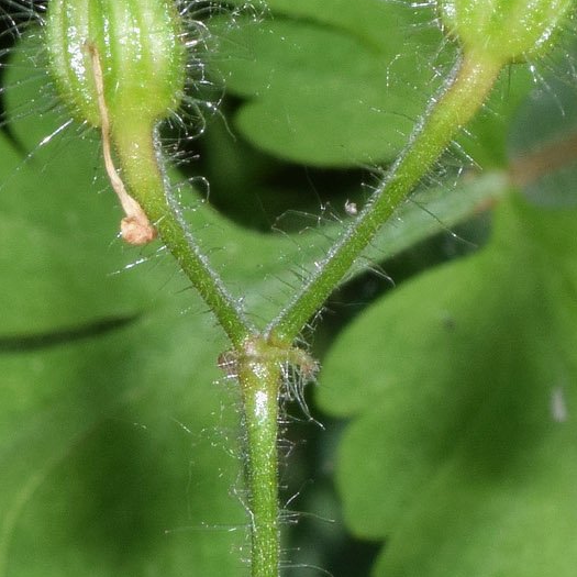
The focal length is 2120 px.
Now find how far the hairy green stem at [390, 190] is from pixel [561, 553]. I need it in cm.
2.8 cm
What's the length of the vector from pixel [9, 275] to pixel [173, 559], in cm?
1.5 cm
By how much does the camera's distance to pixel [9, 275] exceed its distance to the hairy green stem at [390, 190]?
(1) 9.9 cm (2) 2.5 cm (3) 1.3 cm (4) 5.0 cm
2
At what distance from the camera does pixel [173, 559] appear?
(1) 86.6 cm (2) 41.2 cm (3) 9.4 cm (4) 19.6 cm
3
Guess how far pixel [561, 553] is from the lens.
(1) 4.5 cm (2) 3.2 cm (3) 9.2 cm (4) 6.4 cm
3
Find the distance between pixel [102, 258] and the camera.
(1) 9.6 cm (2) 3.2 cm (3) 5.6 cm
1
